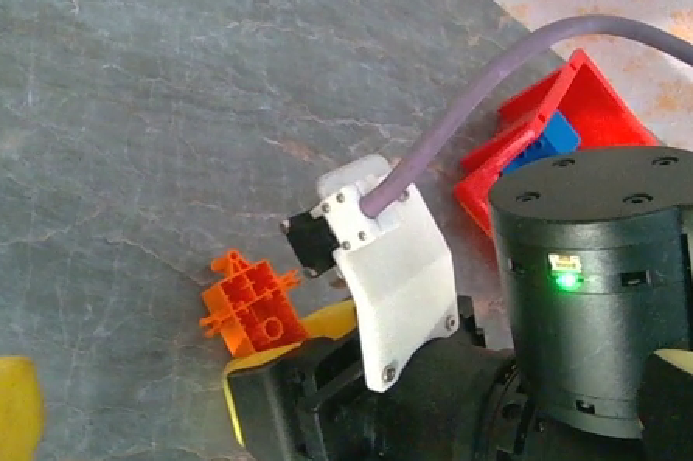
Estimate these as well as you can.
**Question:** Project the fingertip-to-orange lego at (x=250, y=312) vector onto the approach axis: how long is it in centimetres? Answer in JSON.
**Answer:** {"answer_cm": 16.2}

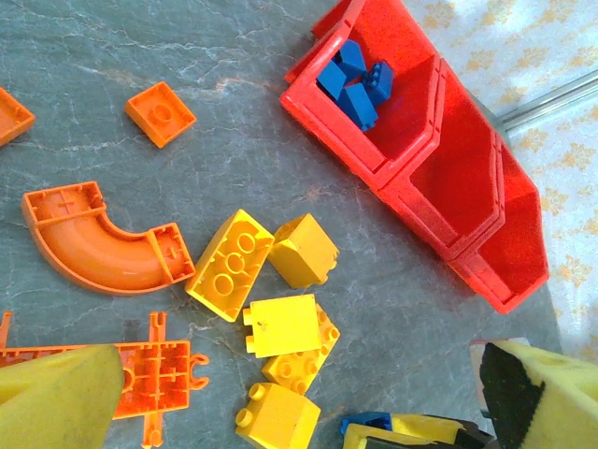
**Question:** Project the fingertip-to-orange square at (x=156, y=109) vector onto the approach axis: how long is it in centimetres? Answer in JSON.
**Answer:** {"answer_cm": 16.9}

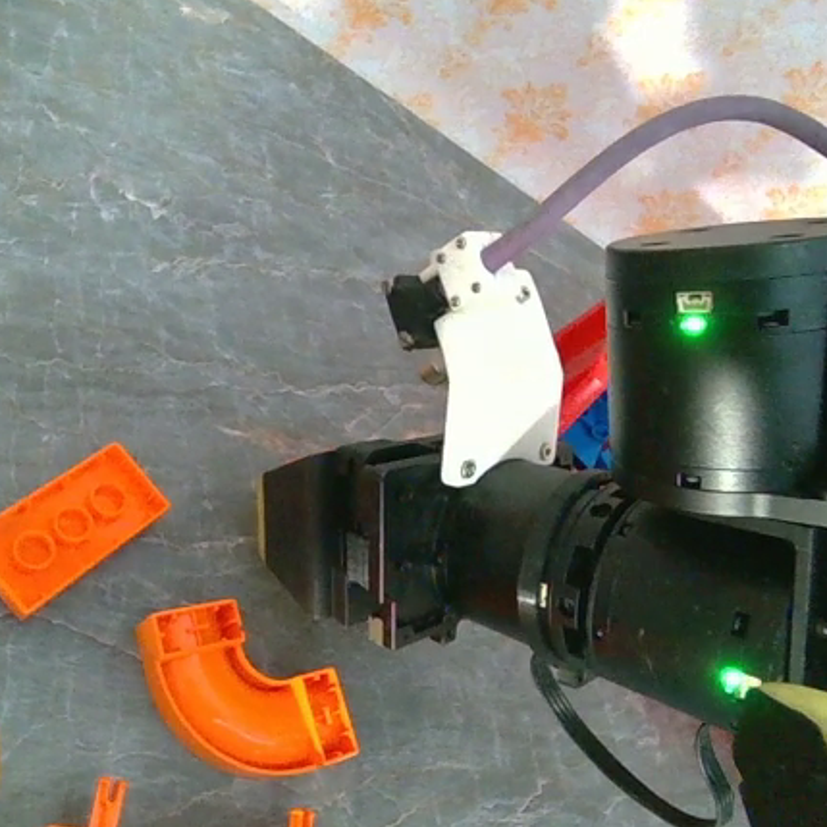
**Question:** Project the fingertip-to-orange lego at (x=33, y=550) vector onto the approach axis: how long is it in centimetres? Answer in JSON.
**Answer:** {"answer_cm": 13.8}

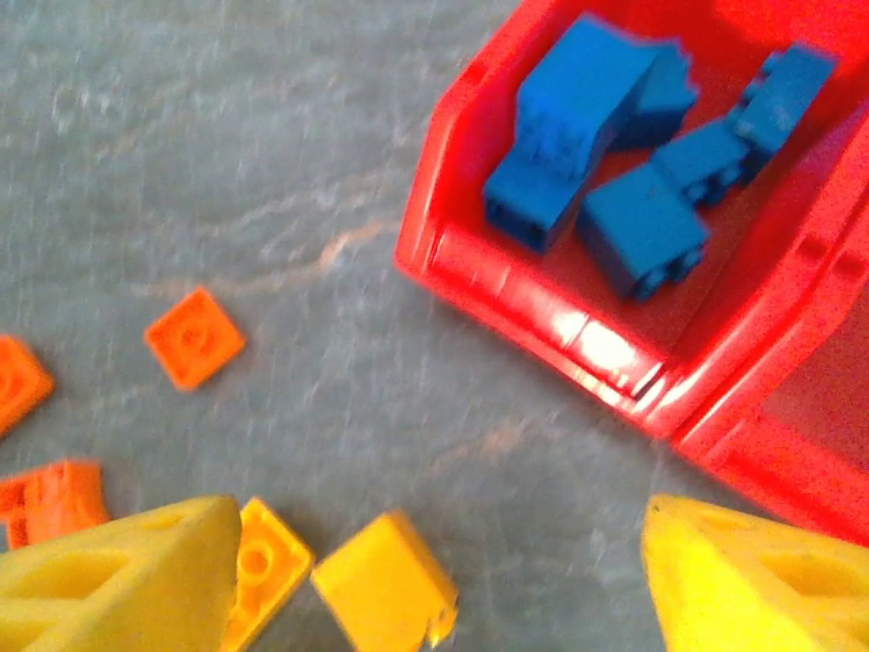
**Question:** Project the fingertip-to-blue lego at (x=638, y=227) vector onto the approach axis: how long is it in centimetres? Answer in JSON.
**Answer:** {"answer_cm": 12.4}

